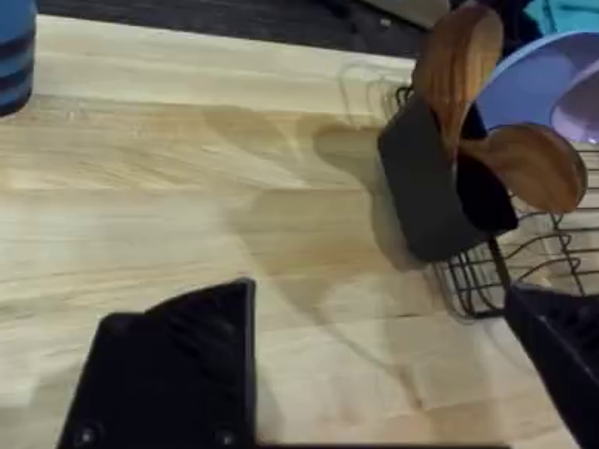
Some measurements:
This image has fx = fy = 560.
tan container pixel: not in this picture
dark utensil cup position in the image: column 431, row 180
viewer distance to point column 336, row 126: 62 centimeters
the bluer periwinkle plate depth from viewpoint: 64 centimeters
